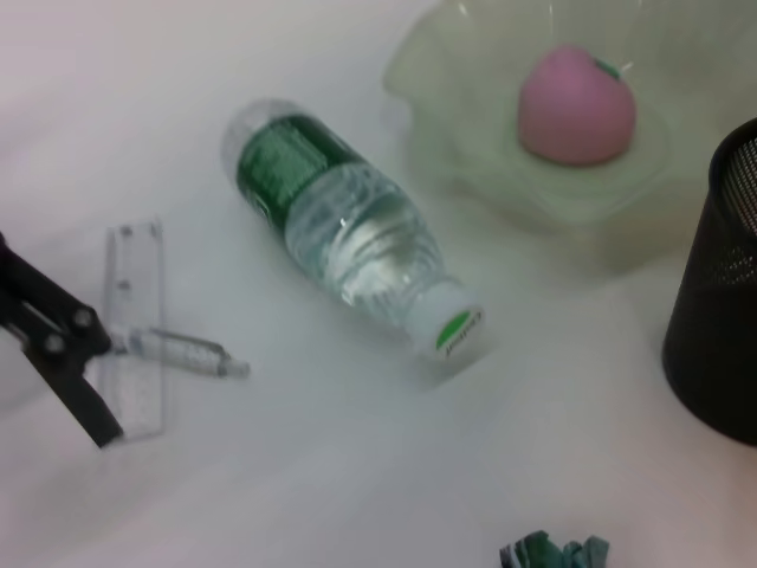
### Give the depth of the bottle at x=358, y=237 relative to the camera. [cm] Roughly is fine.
About 32 cm from the camera.

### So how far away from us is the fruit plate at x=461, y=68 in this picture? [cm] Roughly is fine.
The camera is 43 cm from the fruit plate at x=461, y=68.

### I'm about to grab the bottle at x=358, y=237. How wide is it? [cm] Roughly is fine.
Approximately 6 cm.

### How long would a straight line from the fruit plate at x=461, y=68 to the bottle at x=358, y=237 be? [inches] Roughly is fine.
Around 7 in.

